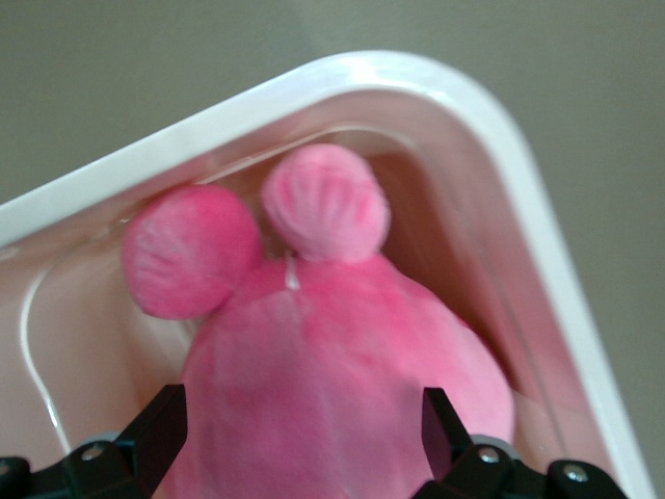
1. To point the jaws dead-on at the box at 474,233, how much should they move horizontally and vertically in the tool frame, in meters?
right by 0.082 / up by 0.064
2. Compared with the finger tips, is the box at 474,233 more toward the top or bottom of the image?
top
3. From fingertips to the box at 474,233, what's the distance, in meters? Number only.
0.114
